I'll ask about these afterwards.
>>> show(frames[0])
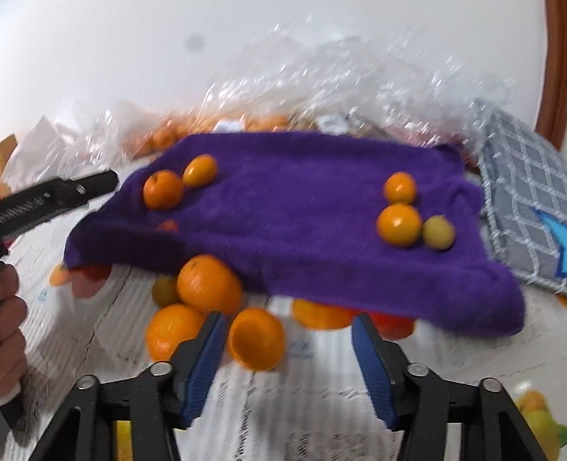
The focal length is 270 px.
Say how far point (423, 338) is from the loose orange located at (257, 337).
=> 10.4 centimetres
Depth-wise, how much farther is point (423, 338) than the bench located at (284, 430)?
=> 3.5 centimetres
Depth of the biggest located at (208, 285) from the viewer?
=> 14.6 centimetres
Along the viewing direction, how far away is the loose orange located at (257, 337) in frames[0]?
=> 12.8 centimetres
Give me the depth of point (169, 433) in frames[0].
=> 4.6 centimetres
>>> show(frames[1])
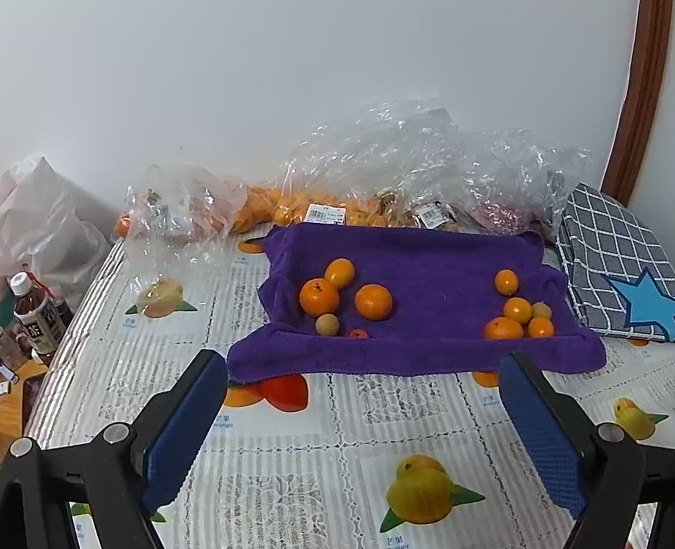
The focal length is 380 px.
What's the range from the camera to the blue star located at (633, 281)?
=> 44.6 centimetres
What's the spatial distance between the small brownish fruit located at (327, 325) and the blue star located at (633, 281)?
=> 46.5 centimetres
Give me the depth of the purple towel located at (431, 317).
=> 41.7 centimetres
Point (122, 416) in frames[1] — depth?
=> 28.9 centimetres
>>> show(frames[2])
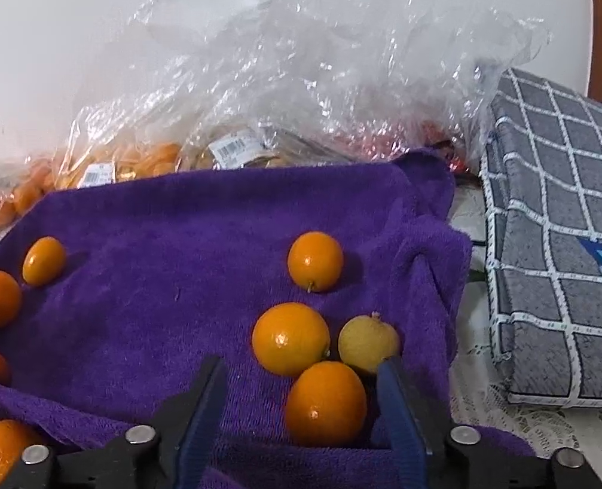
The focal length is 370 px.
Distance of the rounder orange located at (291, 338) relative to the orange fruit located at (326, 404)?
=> 3.5 centimetres
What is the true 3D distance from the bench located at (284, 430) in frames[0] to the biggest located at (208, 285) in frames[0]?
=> 9.0 centimetres
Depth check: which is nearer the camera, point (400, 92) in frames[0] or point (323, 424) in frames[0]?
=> point (323, 424) in frames[0]
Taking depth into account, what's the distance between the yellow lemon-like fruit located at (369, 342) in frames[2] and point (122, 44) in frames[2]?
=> 38.4 centimetres
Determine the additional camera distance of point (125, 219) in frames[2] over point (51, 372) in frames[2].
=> 11.7 centimetres
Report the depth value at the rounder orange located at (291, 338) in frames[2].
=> 15.2 centimetres
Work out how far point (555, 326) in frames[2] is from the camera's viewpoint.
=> 14.5 centimetres
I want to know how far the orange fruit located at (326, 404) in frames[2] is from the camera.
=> 12.5 centimetres
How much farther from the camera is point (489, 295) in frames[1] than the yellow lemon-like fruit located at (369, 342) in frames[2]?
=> 30.0 centimetres
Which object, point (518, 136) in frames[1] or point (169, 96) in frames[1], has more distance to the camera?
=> point (169, 96) in frames[1]
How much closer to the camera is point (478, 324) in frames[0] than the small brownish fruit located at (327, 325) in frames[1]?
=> 24.9 centimetres
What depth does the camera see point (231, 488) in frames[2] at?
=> 11.3 centimetres
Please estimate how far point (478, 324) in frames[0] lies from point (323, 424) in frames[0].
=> 11.3 centimetres
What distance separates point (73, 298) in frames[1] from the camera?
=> 52.0 centimetres
